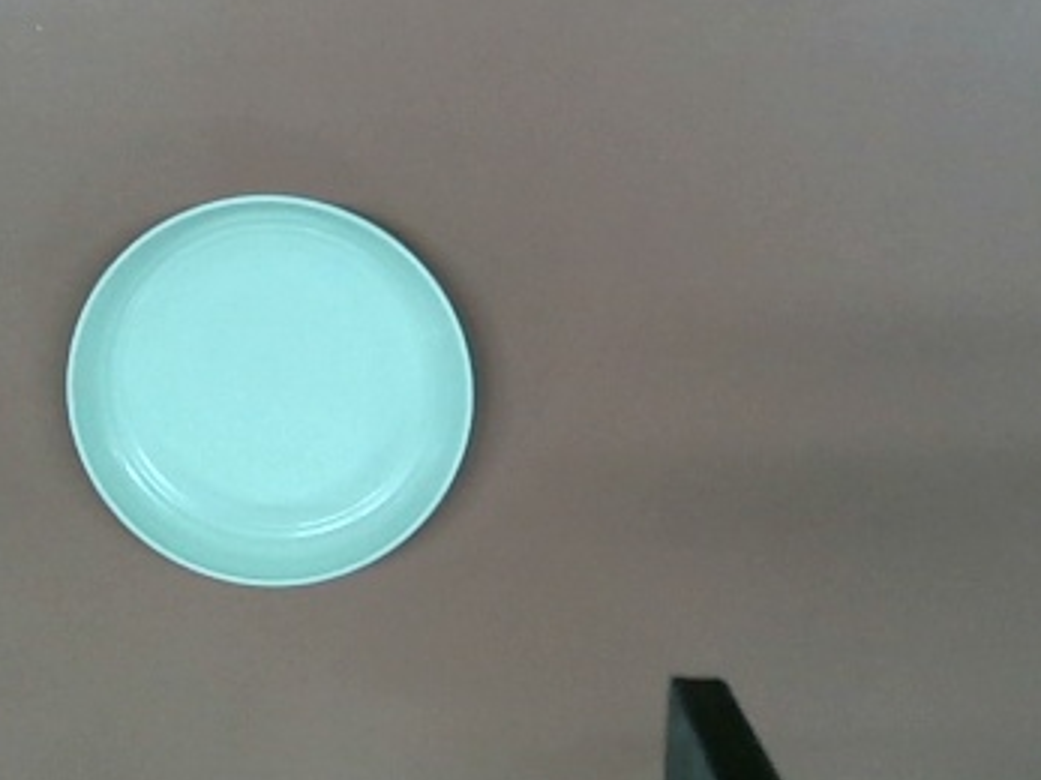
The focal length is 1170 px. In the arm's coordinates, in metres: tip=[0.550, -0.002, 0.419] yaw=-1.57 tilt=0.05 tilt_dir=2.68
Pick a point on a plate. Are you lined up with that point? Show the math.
Plate: pixel (268, 379)
Where the gripper would land: (401, 268)
Error right in the picture ≈ -0.068 m
Error up in the picture ≈ -0.058 m
Picture right, in the arm's axes = (cos(yaw), sin(yaw)) = (cos(-1.57), sin(-1.57)) = (0.001, -1.000)
Picture up, in the arm's axes = (-sin(yaw), cos(yaw)) = (1.000, 0.001)
Move = error right × picture right + error up × picture up = -0.068 × (0.001, -1.000) + (-0.058) × (1.000, 0.001) = (-0.058, 0.068) m
Goal = tip + move = (0.550, -0.002) + (-0.058, 0.068) = (0.492, 0.066) m
Length of the move = √((-0.058)² + 0.068²) = 0.089 m
Lined up (within 0.02 m)? 0.089 ≥ 0.02, so no
